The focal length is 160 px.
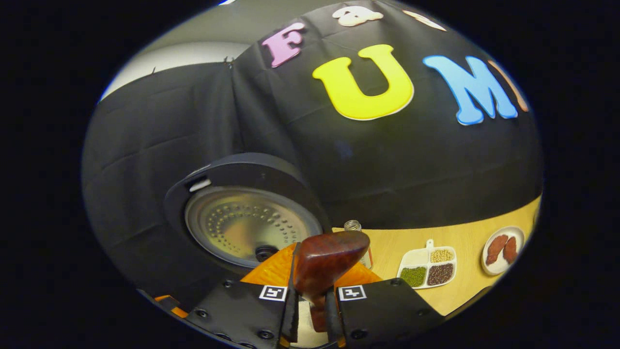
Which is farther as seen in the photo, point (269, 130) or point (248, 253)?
point (269, 130)

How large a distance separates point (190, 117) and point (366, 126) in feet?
3.17

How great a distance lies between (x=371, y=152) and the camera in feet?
1.54

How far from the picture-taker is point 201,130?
65.0 cm

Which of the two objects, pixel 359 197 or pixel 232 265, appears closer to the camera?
pixel 232 265

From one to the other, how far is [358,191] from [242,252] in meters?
0.45

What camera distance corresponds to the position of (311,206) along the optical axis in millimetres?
157

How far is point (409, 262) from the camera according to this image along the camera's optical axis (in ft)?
0.96

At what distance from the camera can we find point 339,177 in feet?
1.84

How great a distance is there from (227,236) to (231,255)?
0.05 metres

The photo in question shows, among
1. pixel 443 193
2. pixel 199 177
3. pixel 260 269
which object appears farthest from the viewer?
pixel 443 193

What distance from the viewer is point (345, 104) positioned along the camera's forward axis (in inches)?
17.80

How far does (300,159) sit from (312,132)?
0.14 m

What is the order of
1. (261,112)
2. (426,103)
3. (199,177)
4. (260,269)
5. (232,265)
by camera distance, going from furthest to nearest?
(261,112) > (426,103) > (232,265) > (199,177) > (260,269)

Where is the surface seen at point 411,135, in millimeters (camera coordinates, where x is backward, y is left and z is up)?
(-385, -303, 146)

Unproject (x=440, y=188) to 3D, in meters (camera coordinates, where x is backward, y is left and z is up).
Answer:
(-0.376, -0.417, -0.038)

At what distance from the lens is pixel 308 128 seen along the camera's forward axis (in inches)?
22.10

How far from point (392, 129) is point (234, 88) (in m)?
0.83

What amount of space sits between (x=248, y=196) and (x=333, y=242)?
113 millimetres

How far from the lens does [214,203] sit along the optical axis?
0.487 ft

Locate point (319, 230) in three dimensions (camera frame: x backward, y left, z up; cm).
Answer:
(-17.6, -0.9, -7.2)

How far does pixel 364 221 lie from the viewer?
0.57 m

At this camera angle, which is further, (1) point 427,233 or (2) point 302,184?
(1) point 427,233
